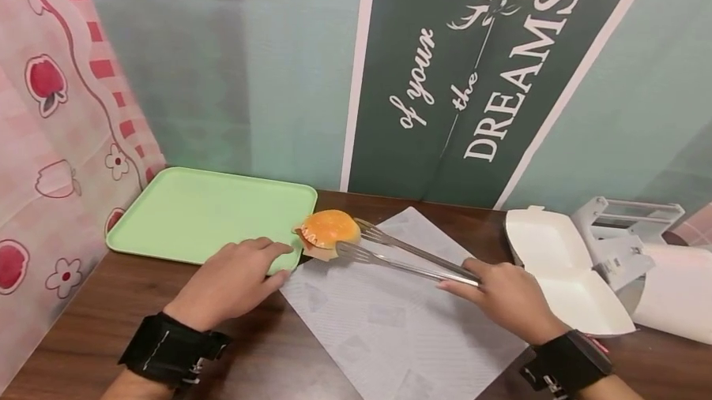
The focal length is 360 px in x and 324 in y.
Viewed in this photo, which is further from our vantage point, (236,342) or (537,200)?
(537,200)

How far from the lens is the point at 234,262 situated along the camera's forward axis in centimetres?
39.3

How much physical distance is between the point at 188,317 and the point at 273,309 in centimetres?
18.2

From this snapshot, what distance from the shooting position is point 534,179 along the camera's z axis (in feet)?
2.132

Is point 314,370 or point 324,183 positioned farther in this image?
point 324,183

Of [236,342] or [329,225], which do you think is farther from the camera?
[329,225]

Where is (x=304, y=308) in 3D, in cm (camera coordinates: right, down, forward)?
(-7.4, 17.3, 52.0)

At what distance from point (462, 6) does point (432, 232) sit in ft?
1.251

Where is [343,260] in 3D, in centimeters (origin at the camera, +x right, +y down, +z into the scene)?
(-2.0, 10.9, 58.5)

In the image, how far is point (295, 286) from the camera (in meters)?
0.544

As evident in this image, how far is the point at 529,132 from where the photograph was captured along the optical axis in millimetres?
593

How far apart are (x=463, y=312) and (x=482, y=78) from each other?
38.1 cm

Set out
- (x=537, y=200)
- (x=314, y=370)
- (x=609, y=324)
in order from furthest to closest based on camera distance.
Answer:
(x=537, y=200) > (x=609, y=324) > (x=314, y=370)

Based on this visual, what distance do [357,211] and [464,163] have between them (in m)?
0.217

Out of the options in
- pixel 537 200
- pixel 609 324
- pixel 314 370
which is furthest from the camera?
pixel 537 200

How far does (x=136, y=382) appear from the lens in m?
0.314

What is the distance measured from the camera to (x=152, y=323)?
33.7 cm

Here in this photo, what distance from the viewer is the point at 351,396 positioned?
44.0cm

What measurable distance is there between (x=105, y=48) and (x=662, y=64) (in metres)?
0.761

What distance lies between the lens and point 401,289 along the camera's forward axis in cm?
56.3

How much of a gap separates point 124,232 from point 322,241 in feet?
1.056

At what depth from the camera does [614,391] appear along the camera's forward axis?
0.355 m

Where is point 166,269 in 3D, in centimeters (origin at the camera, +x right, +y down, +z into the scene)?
(-29.2, 11.8, 54.9)
